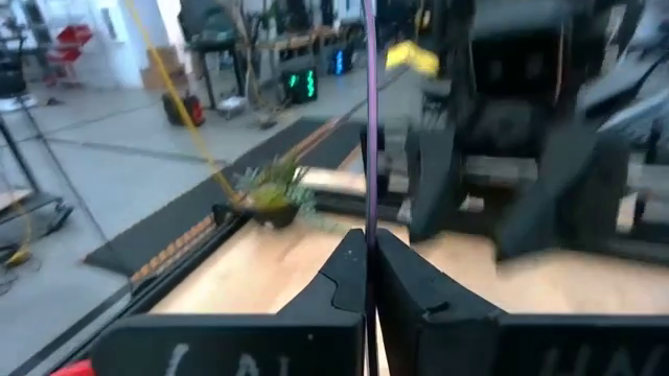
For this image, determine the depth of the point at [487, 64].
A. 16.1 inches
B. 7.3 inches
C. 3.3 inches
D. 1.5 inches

B. 7.3 inches

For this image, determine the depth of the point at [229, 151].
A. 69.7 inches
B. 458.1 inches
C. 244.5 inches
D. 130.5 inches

D. 130.5 inches

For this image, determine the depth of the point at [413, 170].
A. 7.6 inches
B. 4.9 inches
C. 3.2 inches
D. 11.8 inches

A. 7.6 inches

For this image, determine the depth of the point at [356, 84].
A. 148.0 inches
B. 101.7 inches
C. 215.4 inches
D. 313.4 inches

C. 215.4 inches

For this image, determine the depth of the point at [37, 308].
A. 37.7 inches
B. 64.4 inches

B. 64.4 inches

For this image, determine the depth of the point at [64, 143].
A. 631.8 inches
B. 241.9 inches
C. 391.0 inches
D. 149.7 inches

D. 149.7 inches

